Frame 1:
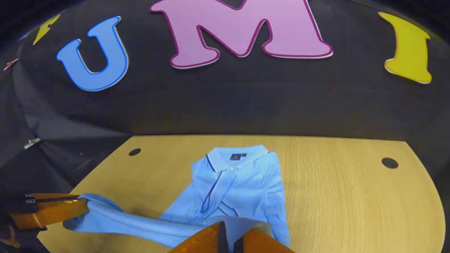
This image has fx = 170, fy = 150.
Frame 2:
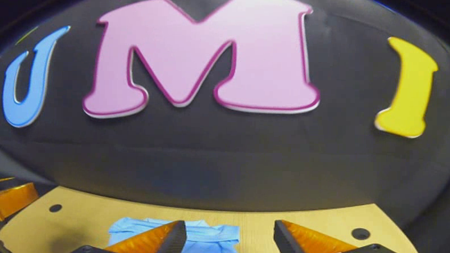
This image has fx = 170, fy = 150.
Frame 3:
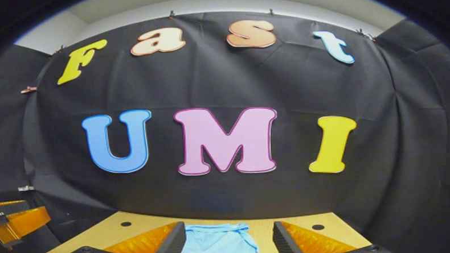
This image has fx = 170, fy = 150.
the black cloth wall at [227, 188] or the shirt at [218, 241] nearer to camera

shirt

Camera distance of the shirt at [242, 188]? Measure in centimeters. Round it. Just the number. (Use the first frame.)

39

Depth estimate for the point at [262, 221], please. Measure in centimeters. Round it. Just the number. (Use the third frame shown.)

69

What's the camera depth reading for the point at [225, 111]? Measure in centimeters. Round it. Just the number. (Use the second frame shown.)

26

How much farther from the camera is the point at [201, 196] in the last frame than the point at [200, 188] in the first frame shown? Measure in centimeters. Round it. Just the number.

27

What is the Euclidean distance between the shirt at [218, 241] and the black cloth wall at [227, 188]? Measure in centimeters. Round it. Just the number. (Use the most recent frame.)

26

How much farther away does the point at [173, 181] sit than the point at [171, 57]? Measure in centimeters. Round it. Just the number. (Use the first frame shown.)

6

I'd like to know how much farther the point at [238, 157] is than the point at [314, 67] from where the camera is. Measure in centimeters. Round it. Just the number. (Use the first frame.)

15

